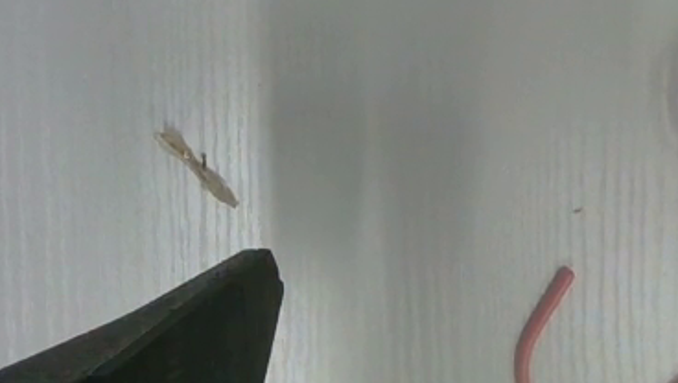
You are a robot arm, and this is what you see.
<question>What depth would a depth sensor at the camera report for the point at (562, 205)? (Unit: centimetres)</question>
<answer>24.6 centimeters.</answer>
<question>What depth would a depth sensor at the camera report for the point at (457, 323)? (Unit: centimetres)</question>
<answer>25.3 centimeters.</answer>
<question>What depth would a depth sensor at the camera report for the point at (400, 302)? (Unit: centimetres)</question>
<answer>25.2 centimeters.</answer>
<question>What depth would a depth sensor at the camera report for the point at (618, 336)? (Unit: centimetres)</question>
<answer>25.1 centimeters.</answer>
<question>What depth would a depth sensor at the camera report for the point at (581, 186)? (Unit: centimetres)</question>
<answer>24.5 centimeters.</answer>
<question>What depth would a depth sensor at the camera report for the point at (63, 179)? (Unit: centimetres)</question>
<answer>25.1 centimeters.</answer>
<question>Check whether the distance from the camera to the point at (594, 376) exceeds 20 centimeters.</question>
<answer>Yes.</answer>
